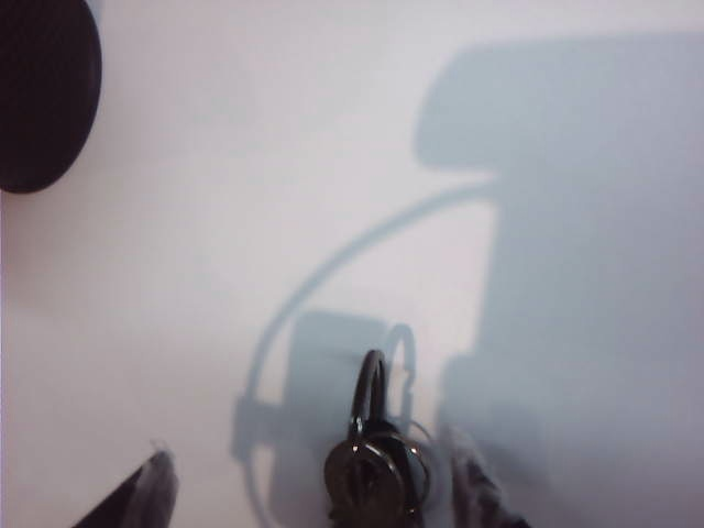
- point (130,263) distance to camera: 18 centimetres
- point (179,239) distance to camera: 17 centimetres
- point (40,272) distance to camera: 20 centimetres
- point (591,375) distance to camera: 12 centimetres
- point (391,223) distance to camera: 14 centimetres
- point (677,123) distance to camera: 11 centimetres
